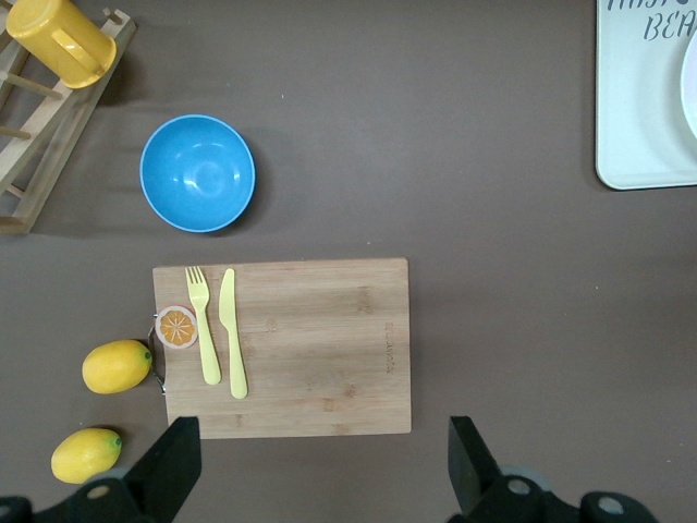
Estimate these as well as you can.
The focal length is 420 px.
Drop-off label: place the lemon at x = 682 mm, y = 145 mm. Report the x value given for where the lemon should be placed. The x value given for the lemon is 682 mm.
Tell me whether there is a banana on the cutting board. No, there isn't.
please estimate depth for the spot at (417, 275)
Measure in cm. 55.6 cm
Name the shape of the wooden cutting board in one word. Rectangular
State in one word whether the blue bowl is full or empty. Empty
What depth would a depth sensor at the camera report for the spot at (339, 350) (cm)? 55.5 cm
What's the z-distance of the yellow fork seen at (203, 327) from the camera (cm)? 54.5 cm
